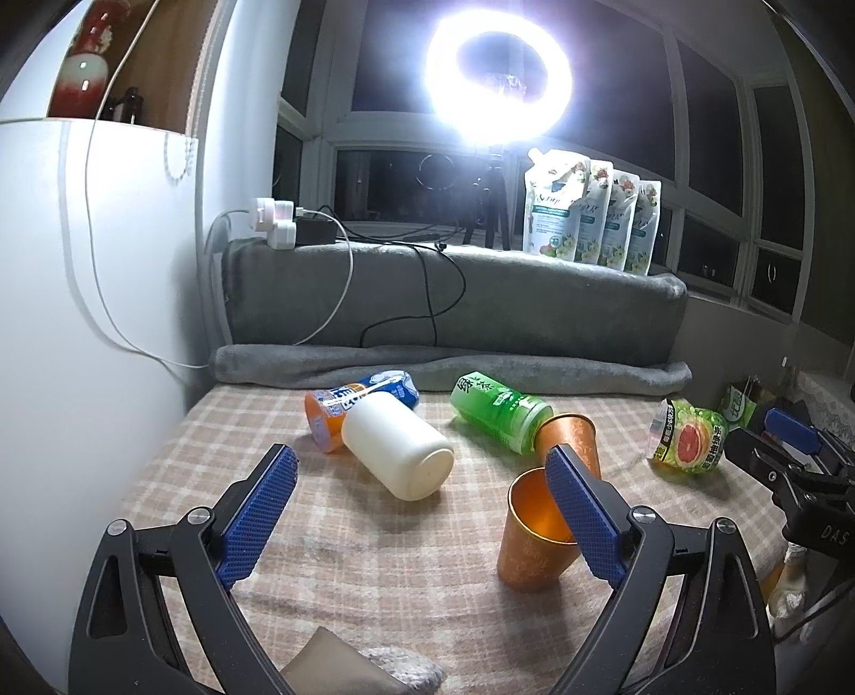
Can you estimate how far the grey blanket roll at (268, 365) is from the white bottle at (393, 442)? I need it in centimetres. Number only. 26.0
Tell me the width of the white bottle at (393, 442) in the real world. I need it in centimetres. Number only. 6.6
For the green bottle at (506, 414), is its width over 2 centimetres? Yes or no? Yes
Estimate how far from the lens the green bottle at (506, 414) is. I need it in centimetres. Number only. 34.2
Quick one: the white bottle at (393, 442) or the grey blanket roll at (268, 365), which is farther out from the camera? grey blanket roll
